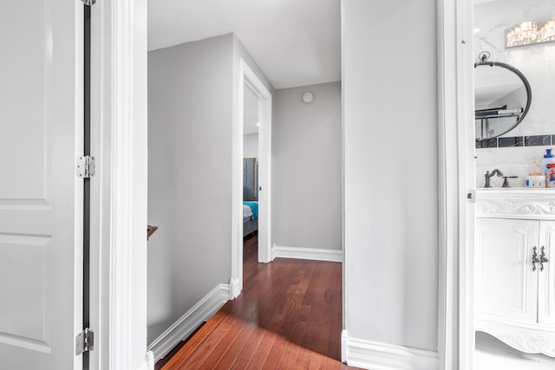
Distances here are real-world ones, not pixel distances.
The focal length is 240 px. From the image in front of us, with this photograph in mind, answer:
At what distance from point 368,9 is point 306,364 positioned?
2.02 m

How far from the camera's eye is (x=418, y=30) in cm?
126

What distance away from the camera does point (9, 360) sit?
1157 mm

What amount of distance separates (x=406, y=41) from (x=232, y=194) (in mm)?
1683

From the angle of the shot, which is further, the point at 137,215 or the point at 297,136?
the point at 297,136

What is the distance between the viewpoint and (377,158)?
1322 millimetres

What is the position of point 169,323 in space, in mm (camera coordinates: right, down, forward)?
(-1093, 1404, 2422)

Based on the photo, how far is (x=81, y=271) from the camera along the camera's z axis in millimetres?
1062

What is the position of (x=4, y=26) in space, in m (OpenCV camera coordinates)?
(-1.32, -0.77, 1.16)

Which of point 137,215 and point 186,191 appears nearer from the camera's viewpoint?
point 137,215

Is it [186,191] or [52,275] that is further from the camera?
[186,191]

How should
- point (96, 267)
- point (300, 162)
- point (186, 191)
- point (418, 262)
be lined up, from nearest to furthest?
point (96, 267) → point (418, 262) → point (186, 191) → point (300, 162)

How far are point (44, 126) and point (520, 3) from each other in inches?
124

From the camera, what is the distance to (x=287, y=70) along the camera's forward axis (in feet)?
10.0

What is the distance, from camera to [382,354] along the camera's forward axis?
1292 millimetres

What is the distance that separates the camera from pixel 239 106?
2348 millimetres

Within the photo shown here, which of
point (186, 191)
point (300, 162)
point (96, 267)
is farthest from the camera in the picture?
point (300, 162)

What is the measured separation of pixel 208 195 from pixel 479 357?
7.47ft

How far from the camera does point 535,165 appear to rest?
68.1 inches

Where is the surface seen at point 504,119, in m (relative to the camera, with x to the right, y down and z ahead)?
(1.72, -0.50, 1.81)

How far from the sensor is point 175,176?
247 cm

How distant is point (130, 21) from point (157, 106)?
5.27 feet

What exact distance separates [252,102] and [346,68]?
3461mm
